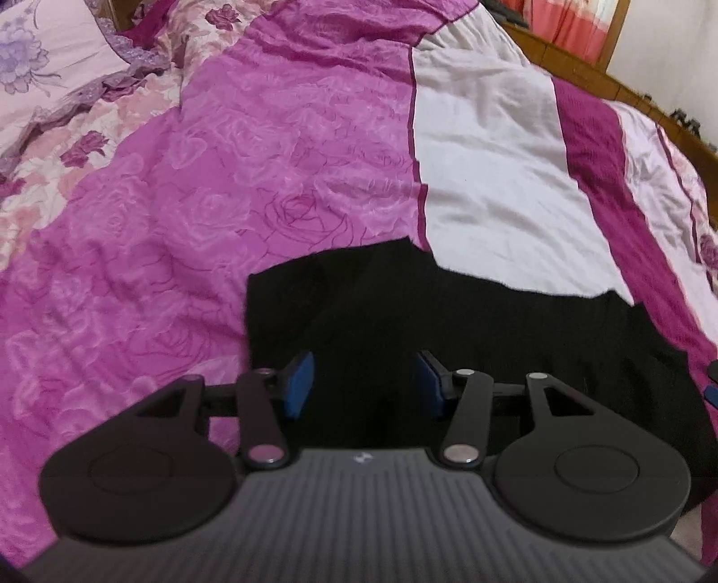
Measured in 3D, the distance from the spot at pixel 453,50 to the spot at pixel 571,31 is 2.027 m.
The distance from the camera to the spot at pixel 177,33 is 0.562 m.
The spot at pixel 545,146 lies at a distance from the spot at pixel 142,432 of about 0.646 m.
